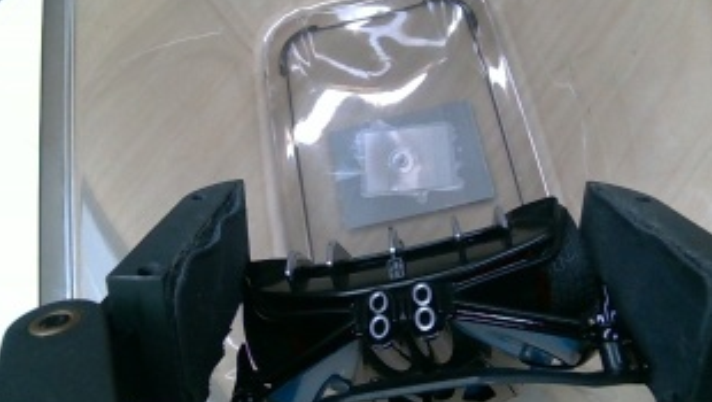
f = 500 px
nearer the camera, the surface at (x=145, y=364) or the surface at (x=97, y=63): The surface at (x=145, y=364).
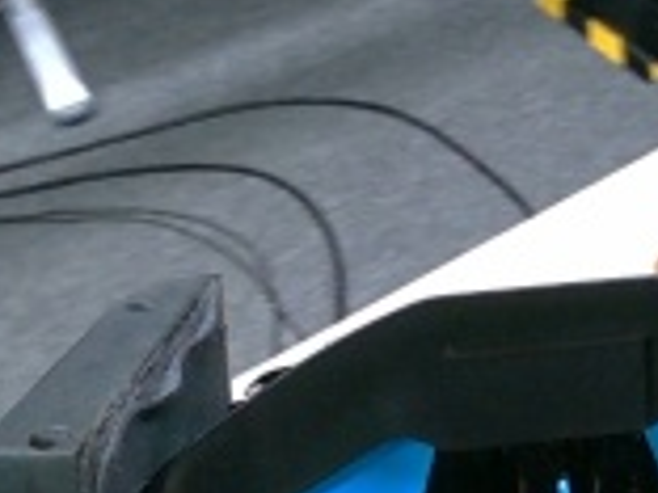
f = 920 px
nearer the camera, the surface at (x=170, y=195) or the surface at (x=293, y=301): The surface at (x=293, y=301).
